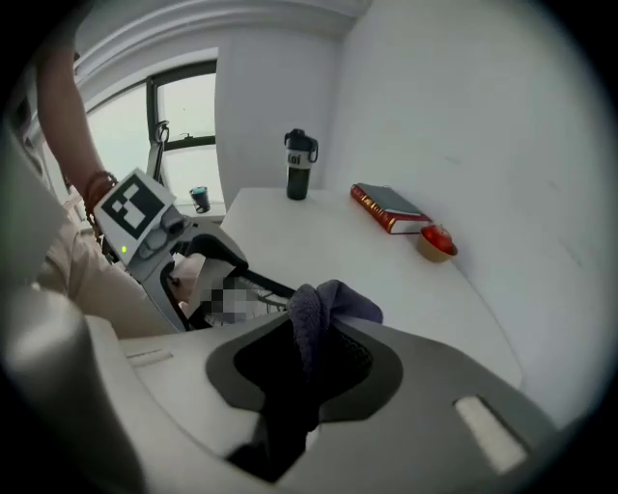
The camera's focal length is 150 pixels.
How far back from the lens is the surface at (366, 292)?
About 23.4 cm
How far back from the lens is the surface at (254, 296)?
About 19.7 cm
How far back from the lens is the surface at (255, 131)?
About 111.5 cm
